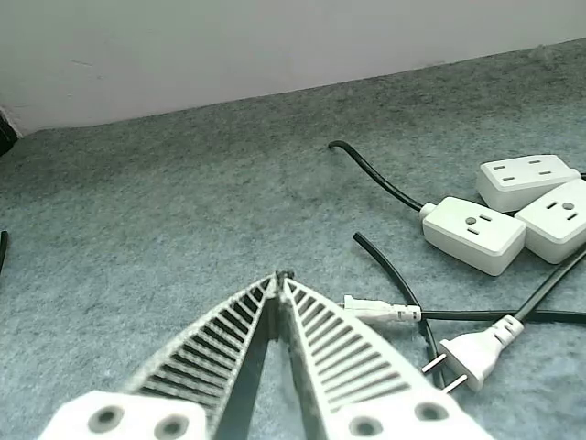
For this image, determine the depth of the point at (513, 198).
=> 24.1 cm
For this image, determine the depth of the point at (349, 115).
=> 38.4 cm
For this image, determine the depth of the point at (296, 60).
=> 43.0 cm
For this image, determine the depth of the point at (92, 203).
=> 38.6 cm
